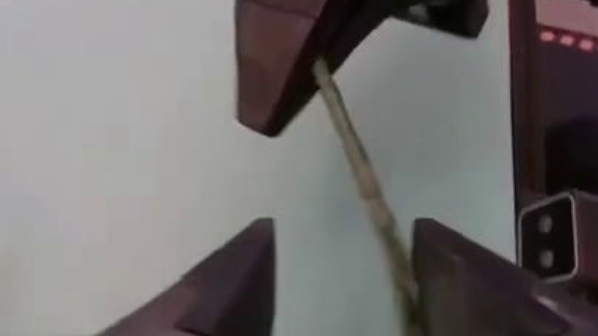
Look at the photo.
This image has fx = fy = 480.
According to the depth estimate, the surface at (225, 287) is 7 cm from the camera.
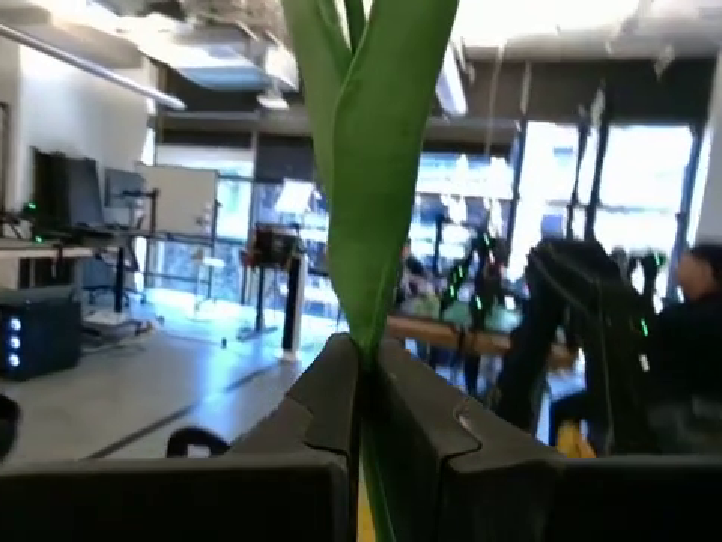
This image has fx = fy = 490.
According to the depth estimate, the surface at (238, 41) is 416 cm from the camera.
